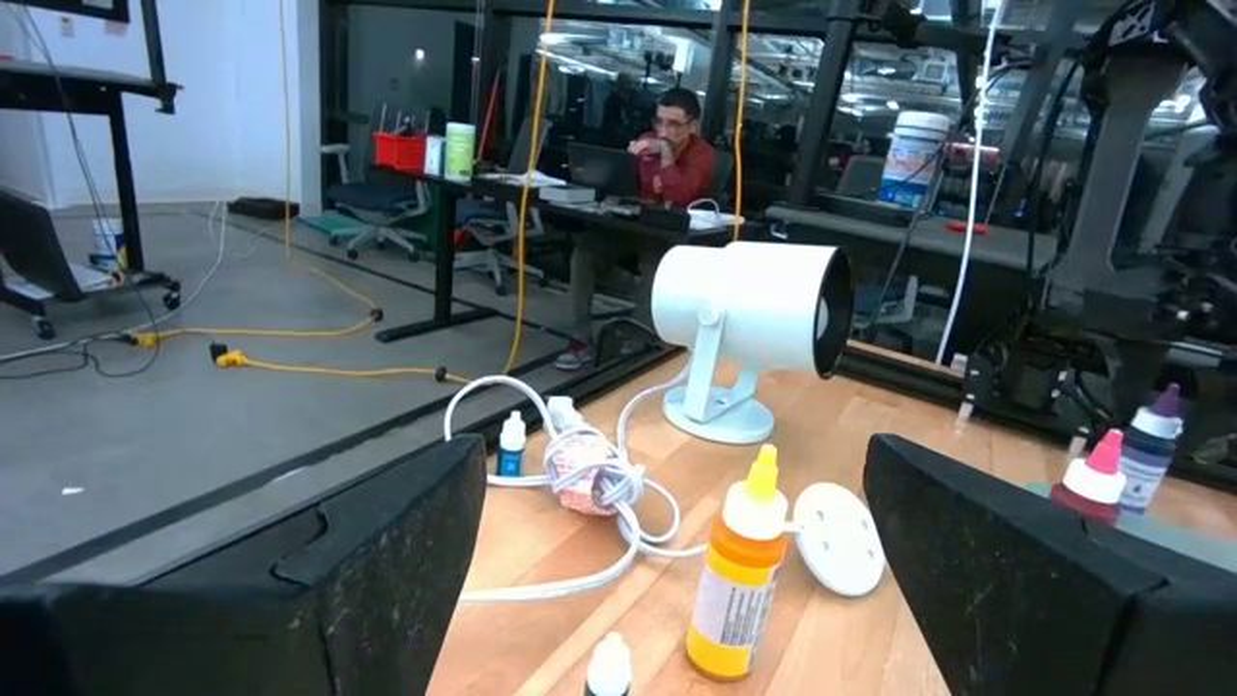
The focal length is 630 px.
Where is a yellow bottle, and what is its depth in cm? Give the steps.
Pixel: (748, 540)
Edges: (707, 552), (776, 571)
Apparent size = √((776 - 707)² + (571 - 552)²) = 72 px
Actual size ≈ 3.2 cm
Distance from the camera = focal length · actual size / apparent size = 630 · 3.2 / 72 = 28.0 cm
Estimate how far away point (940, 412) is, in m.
0.693
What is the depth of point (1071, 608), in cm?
6.5
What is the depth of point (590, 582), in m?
0.327
